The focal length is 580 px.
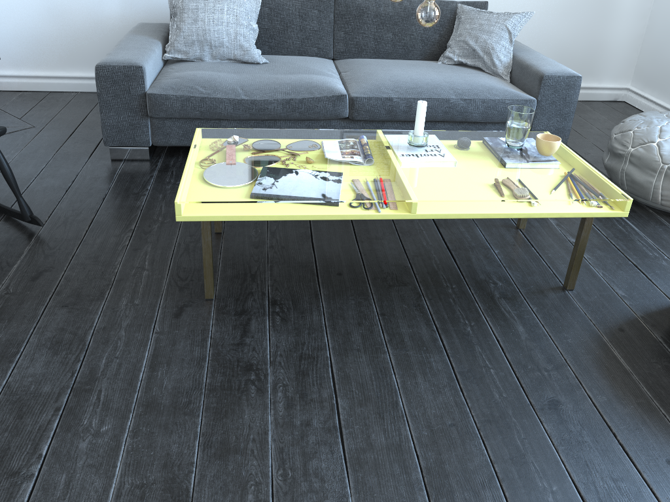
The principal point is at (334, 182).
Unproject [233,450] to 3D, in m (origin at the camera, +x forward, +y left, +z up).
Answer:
(1.36, 0.24, -0.63)

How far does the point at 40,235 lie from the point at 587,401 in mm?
1941

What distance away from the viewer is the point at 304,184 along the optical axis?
11570 mm

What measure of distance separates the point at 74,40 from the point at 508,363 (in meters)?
3.25

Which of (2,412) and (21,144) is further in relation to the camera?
(21,144)

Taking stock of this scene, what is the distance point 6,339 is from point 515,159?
10.8 metres

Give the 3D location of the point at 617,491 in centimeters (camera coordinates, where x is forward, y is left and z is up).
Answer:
(132, -65, -71)

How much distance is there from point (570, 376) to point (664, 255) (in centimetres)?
93

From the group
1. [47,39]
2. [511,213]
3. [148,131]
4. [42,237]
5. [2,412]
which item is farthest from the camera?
[47,39]

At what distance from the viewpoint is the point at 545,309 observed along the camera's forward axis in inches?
75.9

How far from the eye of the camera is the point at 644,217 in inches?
101

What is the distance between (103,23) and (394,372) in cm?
300

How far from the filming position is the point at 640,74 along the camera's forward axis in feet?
13.4

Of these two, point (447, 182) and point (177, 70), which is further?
point (447, 182)

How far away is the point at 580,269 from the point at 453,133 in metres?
10.5

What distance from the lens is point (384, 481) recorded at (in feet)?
4.31

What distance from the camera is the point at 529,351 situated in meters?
1.74

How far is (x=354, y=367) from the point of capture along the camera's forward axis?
1.64 metres

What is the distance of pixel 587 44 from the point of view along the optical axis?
4.04 m

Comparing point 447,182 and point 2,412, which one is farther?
point 447,182

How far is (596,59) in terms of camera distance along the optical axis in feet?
13.4

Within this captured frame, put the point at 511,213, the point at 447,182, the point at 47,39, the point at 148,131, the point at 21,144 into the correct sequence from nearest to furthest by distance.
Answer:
1. the point at 511,213
2. the point at 148,131
3. the point at 21,144
4. the point at 47,39
5. the point at 447,182

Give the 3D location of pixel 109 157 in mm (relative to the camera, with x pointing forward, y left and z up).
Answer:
(2853, 1116, 122)
